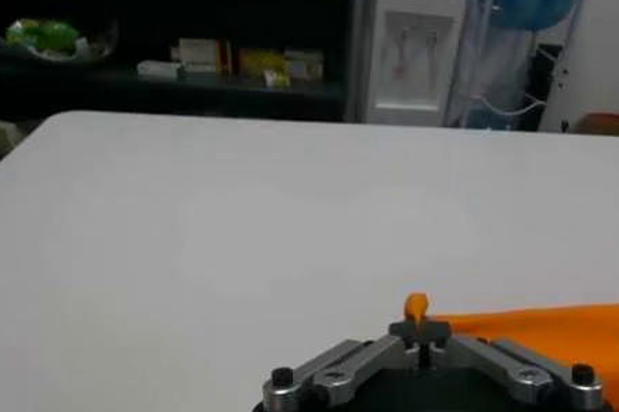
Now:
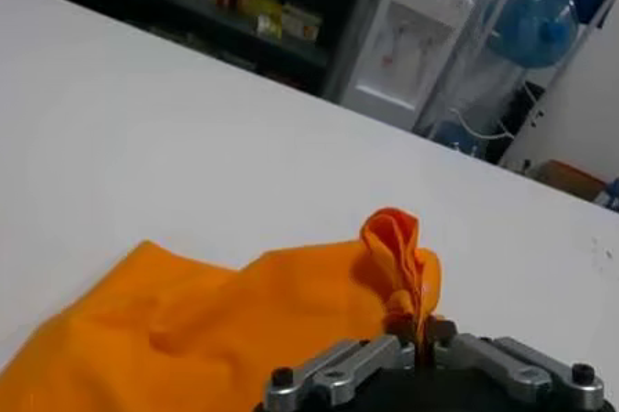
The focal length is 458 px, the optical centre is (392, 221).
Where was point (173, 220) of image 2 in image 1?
[278, 288]
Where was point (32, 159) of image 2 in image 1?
[127, 270]
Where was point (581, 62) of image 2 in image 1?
[588, 7]
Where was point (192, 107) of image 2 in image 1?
[251, 170]
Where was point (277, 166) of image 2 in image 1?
[352, 202]
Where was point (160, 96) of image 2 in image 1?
[218, 170]
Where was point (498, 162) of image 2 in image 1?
[537, 129]
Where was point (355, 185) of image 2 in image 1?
[434, 197]
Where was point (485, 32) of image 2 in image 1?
[486, 10]
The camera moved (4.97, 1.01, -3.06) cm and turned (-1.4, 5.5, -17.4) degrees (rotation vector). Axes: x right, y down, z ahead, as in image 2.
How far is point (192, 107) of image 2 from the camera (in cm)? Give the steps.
Match in image 1: (251, 170)
Lens distortion: small
Without the rotation = (251, 170) rotated by (1.4, -5.5, 17.4) degrees = (226, 109)
Disparity in x = 226 - 192 = 34 px
Pixels from centre = 226 - 392 = -166 px
Depth = (focal length * move right - pixels from centre * move ahead) / disparity = (458 * 4.97 - (-166) * (-3.06)) / 34 = (2276.26 - 507.96) / 34 = 1768.3 / 34 = 52.0 cm
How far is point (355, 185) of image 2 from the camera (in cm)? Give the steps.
Match in image 1: (434, 197)
Lens distortion: small
Without the rotation = (434, 197) rotated by (1.4, -5.5, 17.4) degrees = (398, 193)
Disparity in x = 398 - 355 = 43 px
Pixels from centre = 398 - 392 = 6 px
Depth = (focal length * move right - pixels from centre * move ahead) / disparity = (458 * 4.97 - 6 * (-3.06)) / 43 = (2276.26 - (-18.36)) / 43 = 2294.62 / 43 = 53.4 cm
